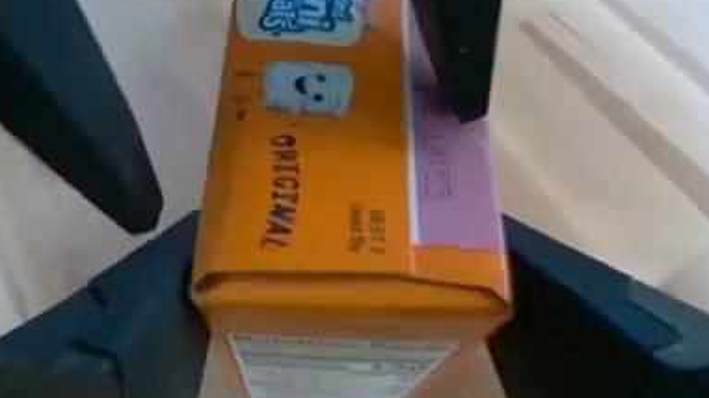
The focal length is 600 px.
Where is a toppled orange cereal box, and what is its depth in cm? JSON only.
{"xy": [348, 287], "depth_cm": 7.8}
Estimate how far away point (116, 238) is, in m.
0.208
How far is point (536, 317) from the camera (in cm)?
8.0
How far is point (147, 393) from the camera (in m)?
0.066
